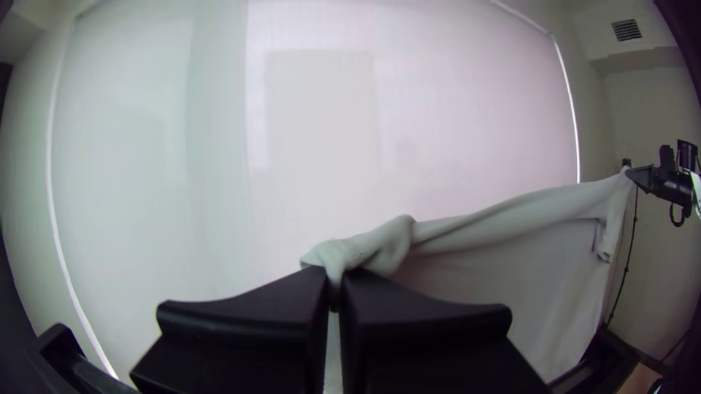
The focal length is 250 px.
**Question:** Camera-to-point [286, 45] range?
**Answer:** Approx. 37.6 centimeters

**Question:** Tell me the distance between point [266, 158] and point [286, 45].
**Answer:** Approx. 20.6 centimeters

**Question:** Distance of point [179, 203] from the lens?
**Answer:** Approx. 39.5 centimeters

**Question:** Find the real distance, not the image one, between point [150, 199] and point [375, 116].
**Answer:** Approx. 44.5 centimeters

